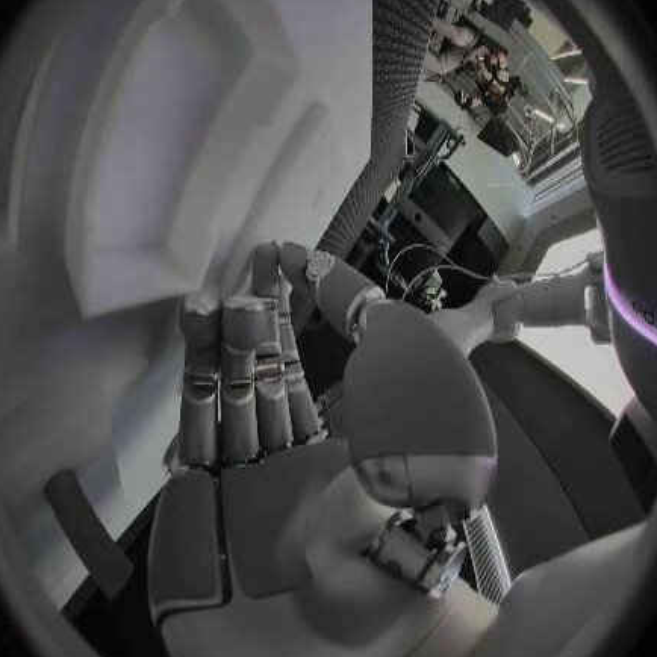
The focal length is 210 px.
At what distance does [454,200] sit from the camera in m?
0.867

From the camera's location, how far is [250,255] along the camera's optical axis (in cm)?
11.5

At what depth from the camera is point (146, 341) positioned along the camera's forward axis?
6.7 centimetres

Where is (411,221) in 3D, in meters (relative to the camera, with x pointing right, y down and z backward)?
(0.426, -0.437, -0.947)

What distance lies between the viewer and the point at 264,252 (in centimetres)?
11.7

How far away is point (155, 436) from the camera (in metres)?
0.111

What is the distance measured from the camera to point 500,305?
0.354 meters

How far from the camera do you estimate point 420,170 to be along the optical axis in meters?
0.842

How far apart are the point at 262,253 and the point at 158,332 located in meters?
0.068

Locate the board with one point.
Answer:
(117, 159)

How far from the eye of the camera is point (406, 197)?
0.914m

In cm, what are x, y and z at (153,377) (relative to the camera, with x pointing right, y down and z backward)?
(-9.2, 2.1, -8.3)
